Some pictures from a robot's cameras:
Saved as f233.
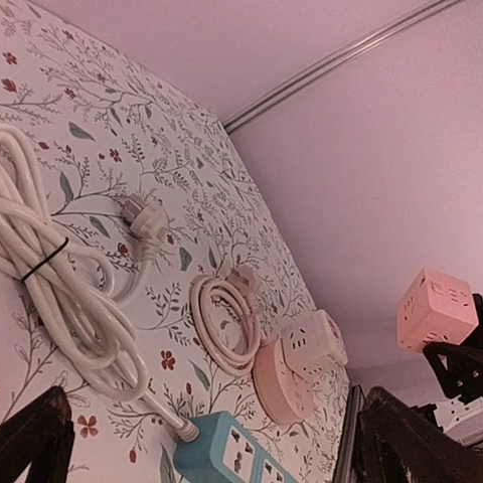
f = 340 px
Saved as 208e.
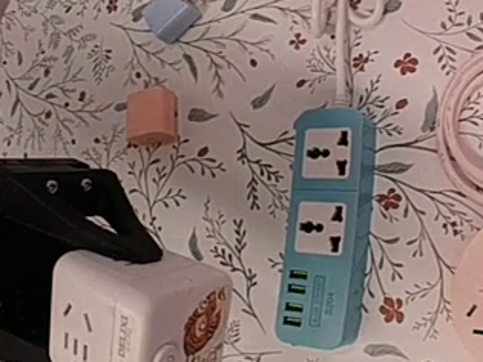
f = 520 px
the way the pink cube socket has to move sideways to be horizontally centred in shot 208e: right.
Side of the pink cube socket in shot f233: right.
